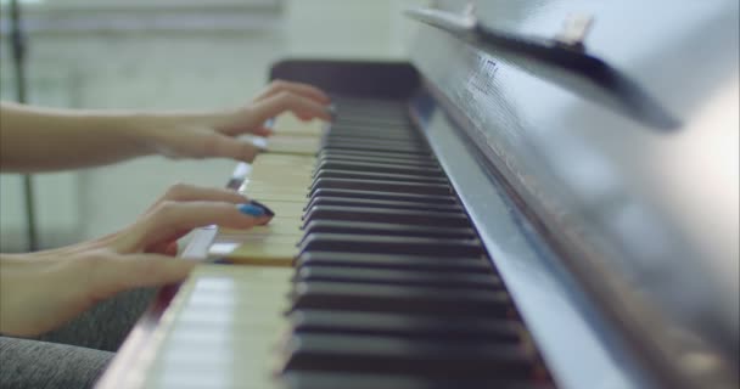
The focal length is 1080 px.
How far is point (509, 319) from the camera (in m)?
0.445
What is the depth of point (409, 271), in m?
0.474
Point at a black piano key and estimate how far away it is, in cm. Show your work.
Position in the image: (404, 358)
Endpoints: (287, 350), (531, 362)
Size in pixels = sqrt((531 - 287)^2 + (362 - 350)^2) = 244 px
Real size: about 9.3 cm
Depth = focal length * real size / size in pixels = 1080 * 9.3 / 244 = 41.2 cm
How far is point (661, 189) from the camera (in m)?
0.391
